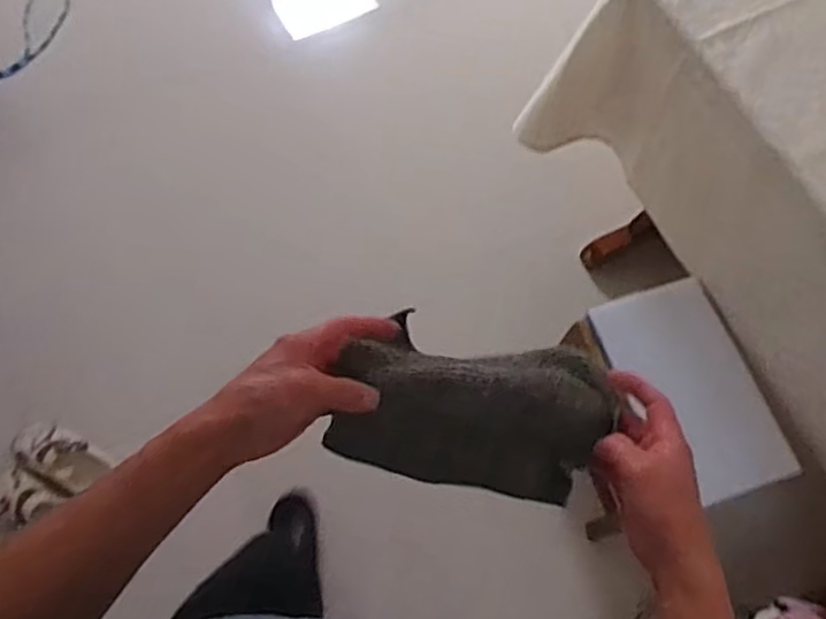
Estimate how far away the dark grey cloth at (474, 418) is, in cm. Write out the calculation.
Edges: (332, 365), (611, 433)
Real span ≈ 24.5 cm
Span in pixels = √((611 - 332)² + (433 - 365)²) = 287 px
Focal length ≈ 710 px
Distance from the camera = focal length × real span / span in pixels = 710 × 24.5 / 287 = 60.6 cm
